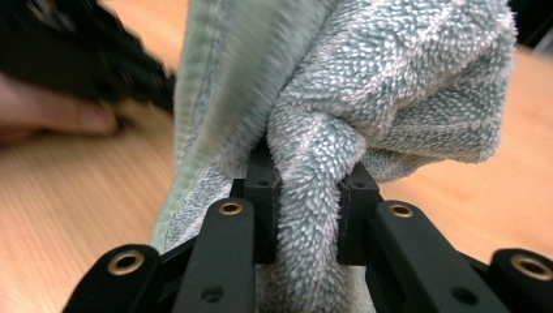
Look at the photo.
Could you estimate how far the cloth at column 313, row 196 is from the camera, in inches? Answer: 3.1 inches.
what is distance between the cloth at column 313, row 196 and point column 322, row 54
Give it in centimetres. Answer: 4.2 centimetres.
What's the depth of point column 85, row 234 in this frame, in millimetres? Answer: 152 millimetres.
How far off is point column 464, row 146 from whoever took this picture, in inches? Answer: 3.7 inches.
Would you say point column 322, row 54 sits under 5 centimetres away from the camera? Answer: No.
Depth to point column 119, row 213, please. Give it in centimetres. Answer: 16.4 centimetres.
